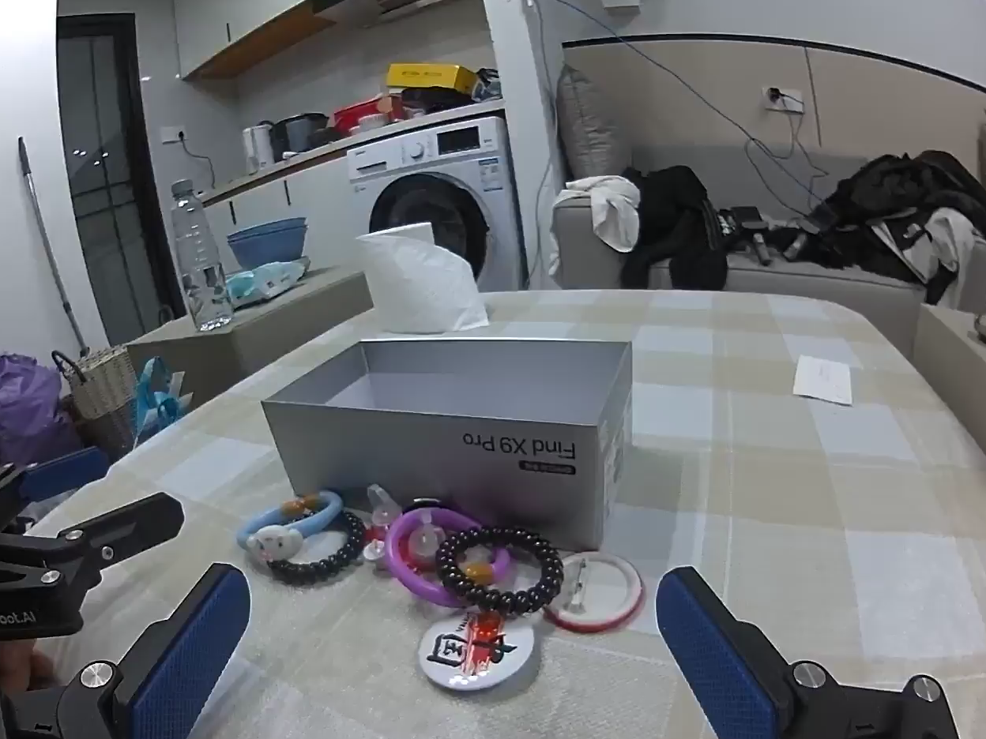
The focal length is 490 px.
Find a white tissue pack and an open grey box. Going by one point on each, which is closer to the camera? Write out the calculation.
White tissue pack: at (422, 286), depth ≈ 53.9 cm
Open grey box: at (449, 448), depth ≈ 21.1 cm
Compare the depths: 21.1 < 53.9
Answer: open grey box
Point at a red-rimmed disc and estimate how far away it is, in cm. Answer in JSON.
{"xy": [595, 594], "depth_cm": 18.1}
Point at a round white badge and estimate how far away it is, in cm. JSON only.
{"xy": [472, 654], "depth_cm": 16.0}
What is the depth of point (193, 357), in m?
0.62
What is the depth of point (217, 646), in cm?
8.4
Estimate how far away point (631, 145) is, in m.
1.56
